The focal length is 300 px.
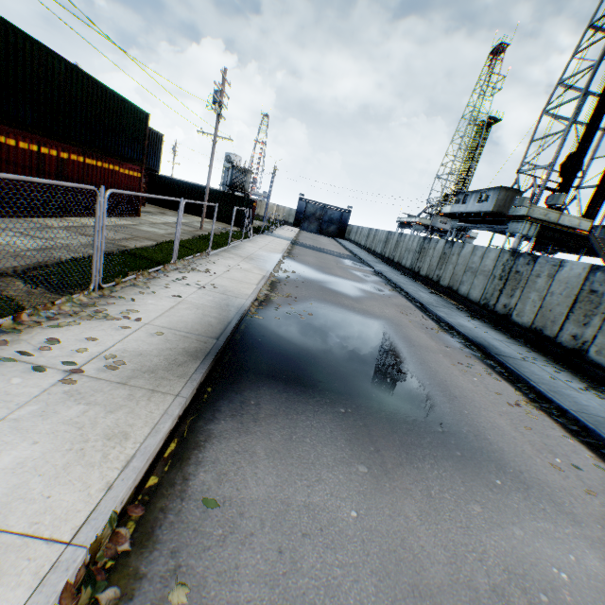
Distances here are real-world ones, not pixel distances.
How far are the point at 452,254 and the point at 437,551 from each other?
19132 millimetres

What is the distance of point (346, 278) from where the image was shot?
17.8 metres

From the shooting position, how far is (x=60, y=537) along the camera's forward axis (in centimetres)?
219

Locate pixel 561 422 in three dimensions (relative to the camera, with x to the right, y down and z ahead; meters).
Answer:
(5.56, 2.57, 6.50)

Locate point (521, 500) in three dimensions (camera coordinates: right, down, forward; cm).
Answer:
(287, 260, 397)

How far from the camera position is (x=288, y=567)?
100 inches

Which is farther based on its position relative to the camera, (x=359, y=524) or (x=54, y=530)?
(x=359, y=524)

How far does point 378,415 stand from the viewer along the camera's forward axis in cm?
504

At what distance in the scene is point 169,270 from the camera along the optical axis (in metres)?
9.16

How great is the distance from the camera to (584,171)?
2652 cm

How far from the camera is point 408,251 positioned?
27.1m

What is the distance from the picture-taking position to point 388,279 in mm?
21344

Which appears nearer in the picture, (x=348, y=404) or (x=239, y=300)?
(x=348, y=404)

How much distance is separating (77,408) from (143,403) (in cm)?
64

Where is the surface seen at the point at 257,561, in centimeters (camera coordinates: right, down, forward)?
(-38, 217, 254)

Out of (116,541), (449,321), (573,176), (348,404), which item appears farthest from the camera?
(573,176)

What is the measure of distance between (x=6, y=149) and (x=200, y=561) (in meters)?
14.0

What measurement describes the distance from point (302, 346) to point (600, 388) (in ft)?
29.4

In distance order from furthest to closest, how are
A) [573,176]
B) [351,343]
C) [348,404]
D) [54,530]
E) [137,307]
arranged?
[573,176] > [351,343] > [137,307] > [348,404] > [54,530]

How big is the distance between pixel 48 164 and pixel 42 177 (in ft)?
1.92

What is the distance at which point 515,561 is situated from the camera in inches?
122

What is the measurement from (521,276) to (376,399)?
1146 centimetres

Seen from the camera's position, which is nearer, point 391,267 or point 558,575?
point 558,575
